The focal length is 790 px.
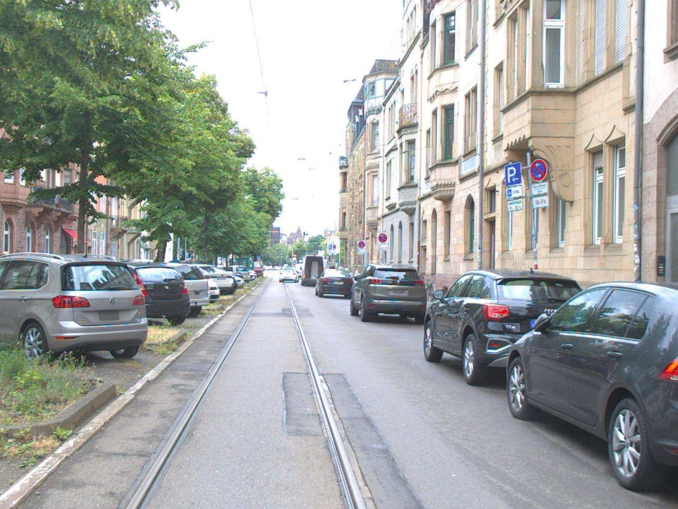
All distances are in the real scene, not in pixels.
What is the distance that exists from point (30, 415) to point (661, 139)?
1229 cm

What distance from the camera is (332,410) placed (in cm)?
830

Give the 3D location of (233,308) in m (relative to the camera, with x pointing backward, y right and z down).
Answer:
(-26.57, -3.56, 1.74)

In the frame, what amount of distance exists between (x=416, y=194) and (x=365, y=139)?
18.1 m

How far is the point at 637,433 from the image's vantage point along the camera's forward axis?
5908 mm

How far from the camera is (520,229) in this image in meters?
23.2

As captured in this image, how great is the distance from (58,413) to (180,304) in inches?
471

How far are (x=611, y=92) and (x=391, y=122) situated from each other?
33.7 metres

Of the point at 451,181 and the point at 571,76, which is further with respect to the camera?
the point at 451,181

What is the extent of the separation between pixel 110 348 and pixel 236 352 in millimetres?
2576

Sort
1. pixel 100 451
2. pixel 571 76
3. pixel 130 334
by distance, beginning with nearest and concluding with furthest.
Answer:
pixel 100 451, pixel 130 334, pixel 571 76

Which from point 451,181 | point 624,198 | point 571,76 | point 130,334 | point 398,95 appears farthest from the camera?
point 398,95

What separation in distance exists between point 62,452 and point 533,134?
15.1m

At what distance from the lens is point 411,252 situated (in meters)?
42.5

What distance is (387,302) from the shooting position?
21990 mm

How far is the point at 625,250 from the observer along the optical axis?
53.3ft

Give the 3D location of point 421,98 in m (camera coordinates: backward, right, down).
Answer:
(-39.37, 4.06, -7.31)

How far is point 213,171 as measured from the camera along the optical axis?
26.7 metres

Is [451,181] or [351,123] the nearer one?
[451,181]

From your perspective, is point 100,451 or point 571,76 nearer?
point 100,451

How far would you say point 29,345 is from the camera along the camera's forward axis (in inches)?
359

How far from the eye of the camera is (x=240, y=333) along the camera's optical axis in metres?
17.5

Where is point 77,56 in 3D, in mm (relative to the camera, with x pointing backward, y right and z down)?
(-9730, -3246, -2353)
